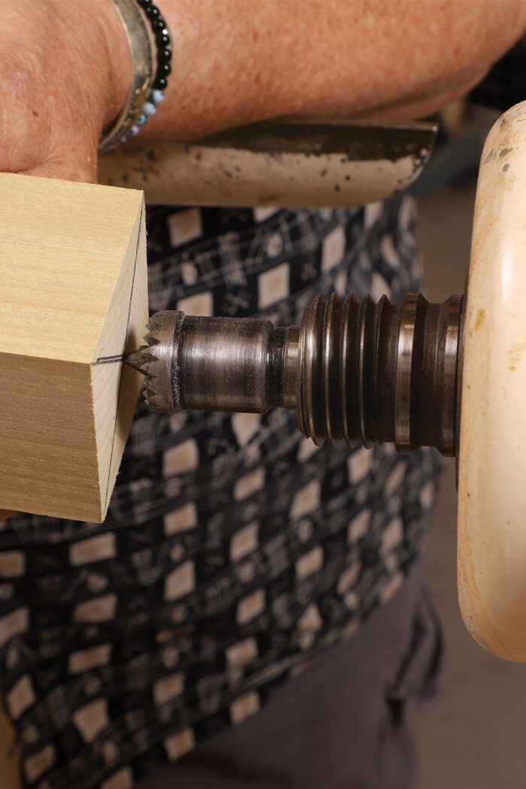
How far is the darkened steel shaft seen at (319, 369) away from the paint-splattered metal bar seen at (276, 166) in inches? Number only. 4
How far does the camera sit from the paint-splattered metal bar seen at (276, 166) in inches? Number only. 14
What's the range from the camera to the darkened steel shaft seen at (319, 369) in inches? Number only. 10
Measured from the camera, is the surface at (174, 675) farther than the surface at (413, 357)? yes
